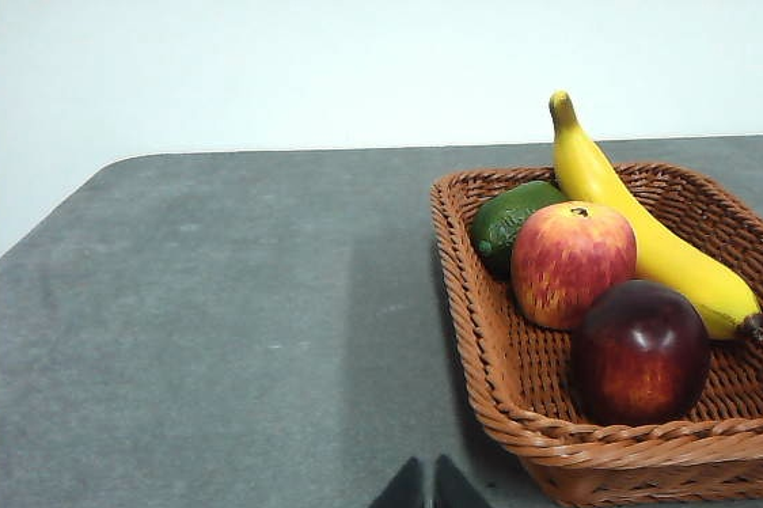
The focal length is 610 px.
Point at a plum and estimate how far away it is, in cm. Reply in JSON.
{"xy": [640, 351], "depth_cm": 26.5}
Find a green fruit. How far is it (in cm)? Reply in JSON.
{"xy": [513, 219], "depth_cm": 39.0}
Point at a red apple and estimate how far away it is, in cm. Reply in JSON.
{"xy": [572, 262], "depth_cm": 32.5}
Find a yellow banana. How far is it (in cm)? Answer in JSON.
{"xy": [650, 231], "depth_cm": 38.0}
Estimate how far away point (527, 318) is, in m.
0.362
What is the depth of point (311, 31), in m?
0.636
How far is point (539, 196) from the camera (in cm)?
40.5
